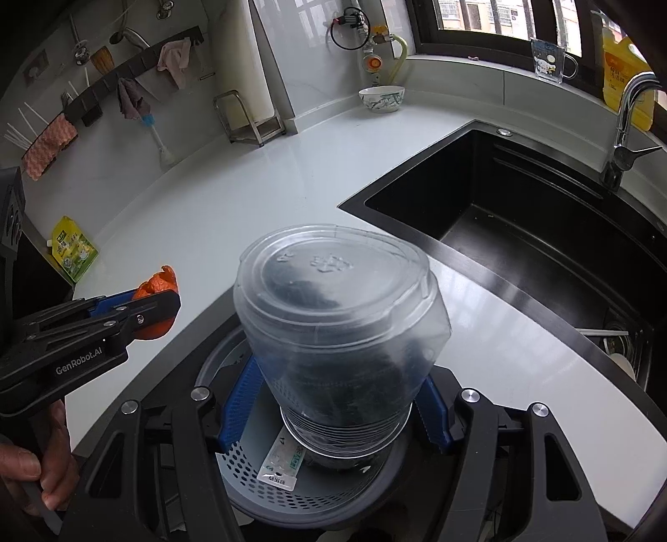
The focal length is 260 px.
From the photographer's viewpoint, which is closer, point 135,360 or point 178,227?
point 135,360

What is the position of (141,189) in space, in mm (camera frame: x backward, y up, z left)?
(-553, 276, 567)

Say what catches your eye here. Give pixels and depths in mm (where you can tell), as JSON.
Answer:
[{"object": "basket", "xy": [292, 488], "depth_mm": 260}, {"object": "peel", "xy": [156, 285], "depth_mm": 144}, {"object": "black sink", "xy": [521, 234], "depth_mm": 457}, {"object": "clear plastic cup", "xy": [338, 329]}]

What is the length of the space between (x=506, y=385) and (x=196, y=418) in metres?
0.192

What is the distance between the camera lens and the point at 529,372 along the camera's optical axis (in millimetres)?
145

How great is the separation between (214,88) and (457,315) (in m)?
0.822

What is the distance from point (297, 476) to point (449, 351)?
287 millimetres

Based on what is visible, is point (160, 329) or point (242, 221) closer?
point (160, 329)

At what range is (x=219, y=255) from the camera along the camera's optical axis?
1.029 ft

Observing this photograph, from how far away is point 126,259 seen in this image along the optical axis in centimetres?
40.4

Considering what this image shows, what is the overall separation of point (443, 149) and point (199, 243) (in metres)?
0.427

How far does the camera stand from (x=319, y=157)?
1.377ft

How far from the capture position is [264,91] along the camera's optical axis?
404mm

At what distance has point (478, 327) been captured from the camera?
181 mm

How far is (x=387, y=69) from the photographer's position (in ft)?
1.651

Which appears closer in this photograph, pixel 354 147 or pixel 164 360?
pixel 164 360

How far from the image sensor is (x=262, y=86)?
0.397 meters

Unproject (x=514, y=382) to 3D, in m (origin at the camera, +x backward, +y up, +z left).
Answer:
(-0.146, -0.073, -0.134)
